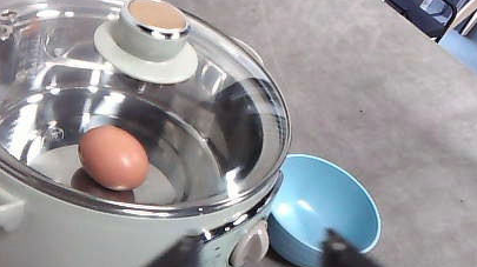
(1) please estimate depth for the brown egg at 114,158
(Unit: centimetres) No need to be exact. Tell me briefly.
Solution: Maybe 39cm.
(2) What's the minimum gripper opening that fits around the brown egg at 114,158, in centimetres? No need to be exact. Tell me briefly.
Solution: I'd estimate 6cm.
(3) The plate at 320,208 — depth, in centimetres? No need to be exact. Tell me briefly.
Solution: I'd estimate 53cm.
(4) What's the distance to the steamer at 87,208 from the camera position, in centimetres? No need to be exact. Tell me briefly.
Solution: Roughly 29cm.
